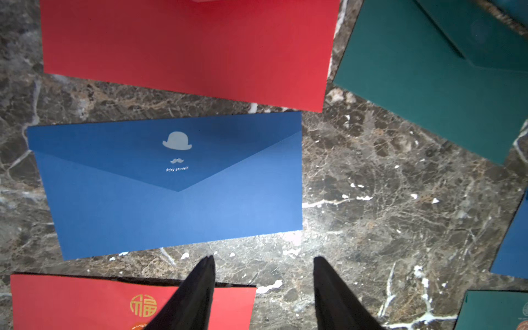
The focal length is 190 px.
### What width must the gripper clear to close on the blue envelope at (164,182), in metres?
0.109 m

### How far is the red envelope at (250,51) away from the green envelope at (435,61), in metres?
0.175 m

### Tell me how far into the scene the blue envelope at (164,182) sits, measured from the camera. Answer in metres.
0.157 m

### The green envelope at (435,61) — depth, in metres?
0.174 m

